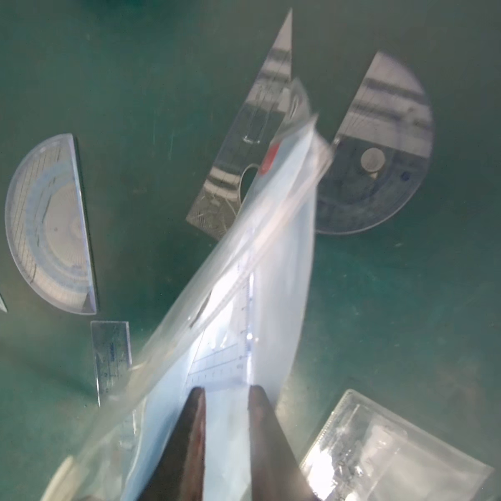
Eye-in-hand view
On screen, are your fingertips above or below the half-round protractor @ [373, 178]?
In the picture, the fingertips are below the half-round protractor @ [373, 178].

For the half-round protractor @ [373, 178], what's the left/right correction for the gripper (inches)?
Close to 3.1 inches to the right.

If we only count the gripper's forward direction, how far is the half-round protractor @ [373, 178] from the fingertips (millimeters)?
About 87 millimeters along the axis.

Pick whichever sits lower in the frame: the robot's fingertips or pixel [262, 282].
In the frame, the robot's fingertips appear lower than pixel [262, 282].

